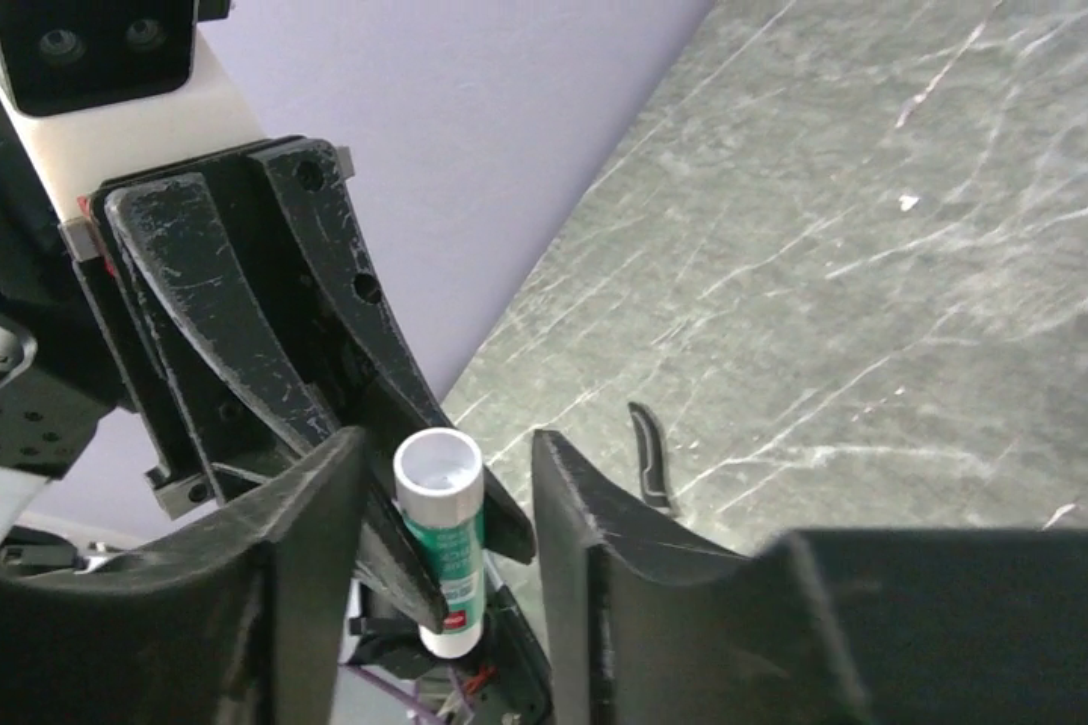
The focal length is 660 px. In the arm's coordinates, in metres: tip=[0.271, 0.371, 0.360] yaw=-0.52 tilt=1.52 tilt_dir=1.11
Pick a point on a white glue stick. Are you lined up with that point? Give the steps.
White glue stick: pixel (438, 453)
Spot straight below the gripper: (978, 656)
Error right in the image: about 0.007 m, ignoring height (the point only appears left of the landing spot because of the viewpoint)
Error up in the image: about -0.009 m, ignoring height (the point only appears above the landing spot because of the viewpoint)
Image right, in the arm's axes = (cos(yaw), sin(yaw)) = (cos(-0.52), sin(-0.52)) = (0.868, -0.497)
Image up, in the arm's axes = (-sin(yaw), cos(yaw)) = (0.497, 0.868)
Move = error right * image right + error up * image up = 0.007 * (0.868, -0.497) + (-0.009) * (0.497, 0.868) = (0.002, -0.011) m
Target = tip + move = (0.271, 0.371) + (0.002, -0.011) = (0.273, 0.360) m
Length of the move = sqrt(0.002^2 + (-0.011)^2) = 0.011 m
Lined up (within 0.02 m)? 0.011 < 0.02, so yes
